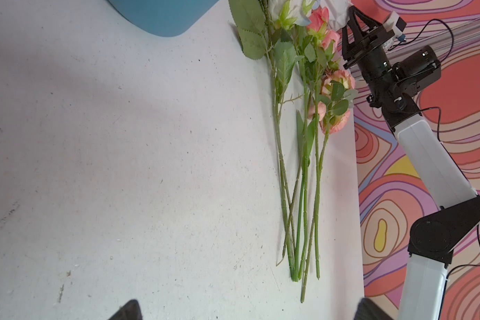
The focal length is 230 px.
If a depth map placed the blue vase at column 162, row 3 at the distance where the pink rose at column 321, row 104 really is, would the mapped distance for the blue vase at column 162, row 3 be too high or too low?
too high
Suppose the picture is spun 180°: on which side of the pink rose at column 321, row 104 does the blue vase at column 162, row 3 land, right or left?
right
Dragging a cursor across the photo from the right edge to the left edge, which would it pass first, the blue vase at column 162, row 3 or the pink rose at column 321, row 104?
the pink rose
